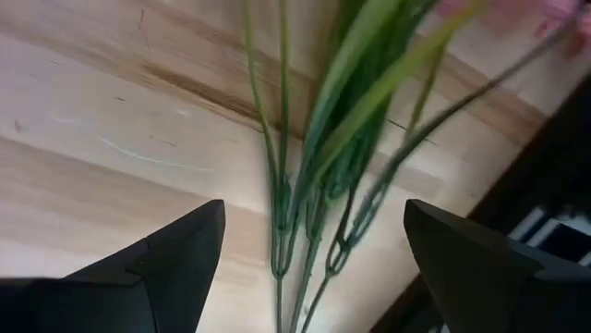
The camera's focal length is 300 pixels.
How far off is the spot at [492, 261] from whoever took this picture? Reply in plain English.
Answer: 6.6 cm.
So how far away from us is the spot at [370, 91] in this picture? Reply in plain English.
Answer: 8.8 cm.
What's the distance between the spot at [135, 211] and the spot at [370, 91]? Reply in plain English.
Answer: Close to 10.1 cm.
